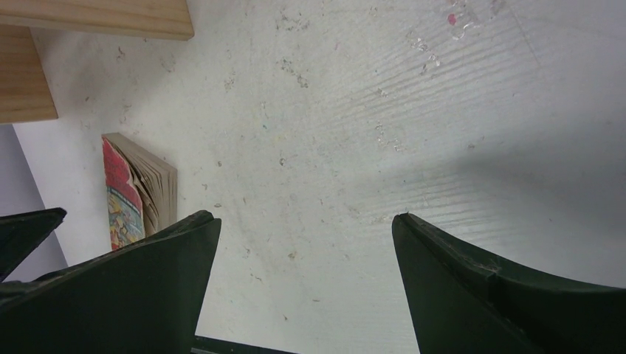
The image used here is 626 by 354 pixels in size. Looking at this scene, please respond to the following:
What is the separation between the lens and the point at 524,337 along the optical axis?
2.36 inches

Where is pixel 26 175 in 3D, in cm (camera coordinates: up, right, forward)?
(0.3, -62.7, 69.8)

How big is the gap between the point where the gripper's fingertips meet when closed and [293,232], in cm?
12.2

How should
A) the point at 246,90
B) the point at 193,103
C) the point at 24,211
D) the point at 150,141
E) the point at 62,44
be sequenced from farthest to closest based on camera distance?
the point at 24,211, the point at 62,44, the point at 150,141, the point at 193,103, the point at 246,90

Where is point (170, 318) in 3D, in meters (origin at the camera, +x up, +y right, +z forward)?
(-0.045, -0.044, 0.099)

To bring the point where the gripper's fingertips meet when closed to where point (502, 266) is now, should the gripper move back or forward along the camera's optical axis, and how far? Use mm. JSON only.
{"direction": "back", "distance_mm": 67}

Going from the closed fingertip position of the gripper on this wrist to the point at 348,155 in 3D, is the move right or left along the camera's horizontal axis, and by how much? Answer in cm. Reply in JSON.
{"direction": "right", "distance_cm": 2.8}

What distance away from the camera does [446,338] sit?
9.3cm

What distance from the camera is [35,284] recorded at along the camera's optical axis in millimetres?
64

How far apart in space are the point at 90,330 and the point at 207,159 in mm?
259

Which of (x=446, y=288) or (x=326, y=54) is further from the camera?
(x=326, y=54)

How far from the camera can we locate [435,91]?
0.580ft

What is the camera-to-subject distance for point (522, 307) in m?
0.060

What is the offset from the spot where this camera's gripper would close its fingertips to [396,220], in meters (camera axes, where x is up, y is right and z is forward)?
(-0.002, 0.043, 0.000)

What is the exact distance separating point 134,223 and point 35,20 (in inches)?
9.55

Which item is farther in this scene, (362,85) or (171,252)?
(362,85)

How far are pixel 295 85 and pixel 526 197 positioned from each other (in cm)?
15.9

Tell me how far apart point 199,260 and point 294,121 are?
0.455 ft

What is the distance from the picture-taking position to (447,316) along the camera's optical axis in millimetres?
92

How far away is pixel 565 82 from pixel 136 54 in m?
0.371

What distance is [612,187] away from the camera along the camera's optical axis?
0.143m

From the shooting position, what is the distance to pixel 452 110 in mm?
174

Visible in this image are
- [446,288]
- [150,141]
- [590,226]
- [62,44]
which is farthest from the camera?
[62,44]

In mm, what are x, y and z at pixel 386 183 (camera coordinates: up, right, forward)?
(-4, 49, 207)

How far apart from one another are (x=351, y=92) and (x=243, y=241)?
180 mm

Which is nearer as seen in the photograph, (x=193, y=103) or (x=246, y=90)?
(x=246, y=90)

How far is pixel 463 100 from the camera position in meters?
0.170
